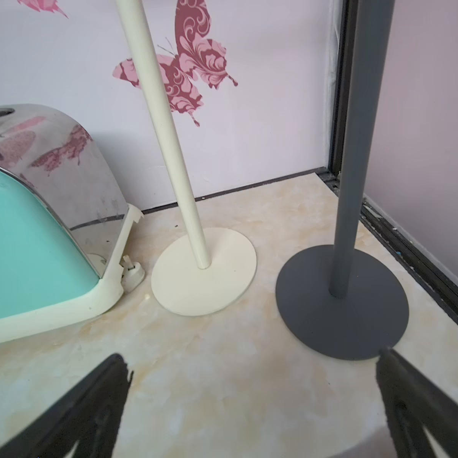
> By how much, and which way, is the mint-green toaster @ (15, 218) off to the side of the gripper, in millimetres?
About 199mm left.
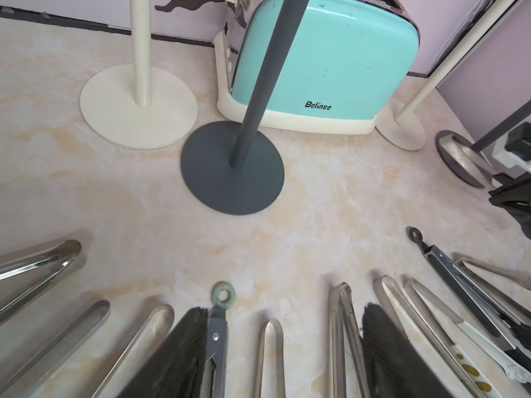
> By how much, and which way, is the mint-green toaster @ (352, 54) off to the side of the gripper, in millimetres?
About 89mm right.
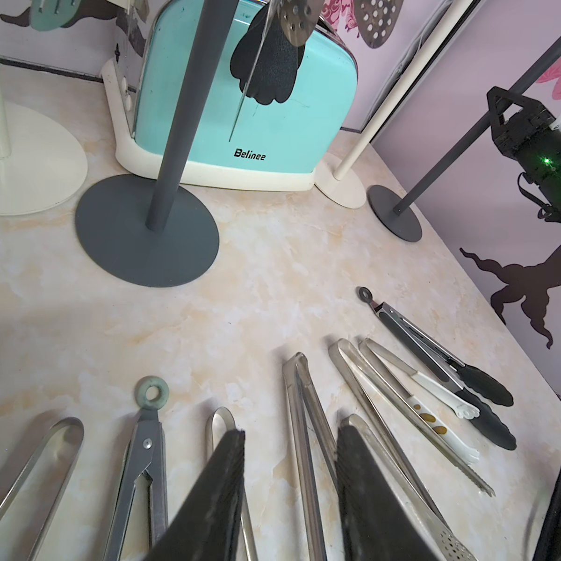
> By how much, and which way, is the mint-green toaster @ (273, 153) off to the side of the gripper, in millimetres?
About 18mm left.
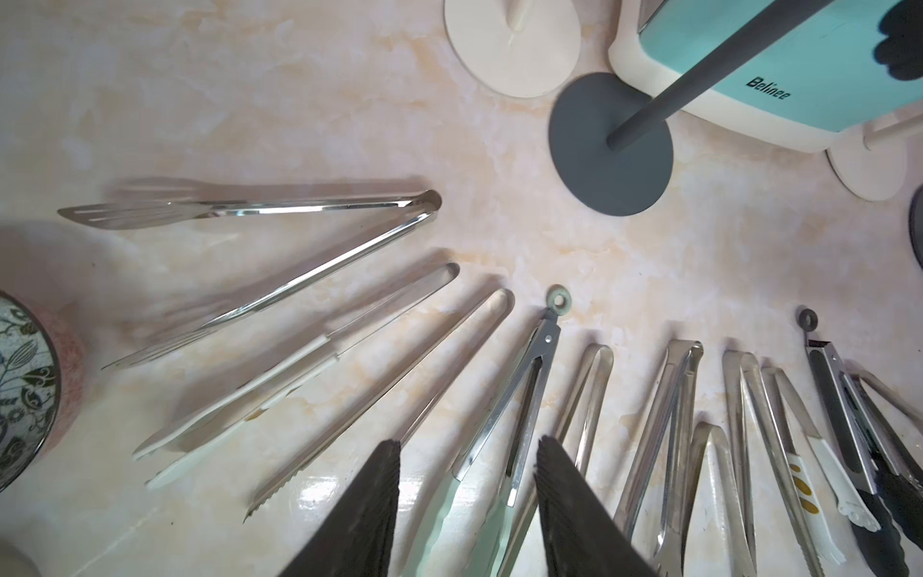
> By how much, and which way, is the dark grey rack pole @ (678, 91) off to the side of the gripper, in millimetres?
About 159mm right.
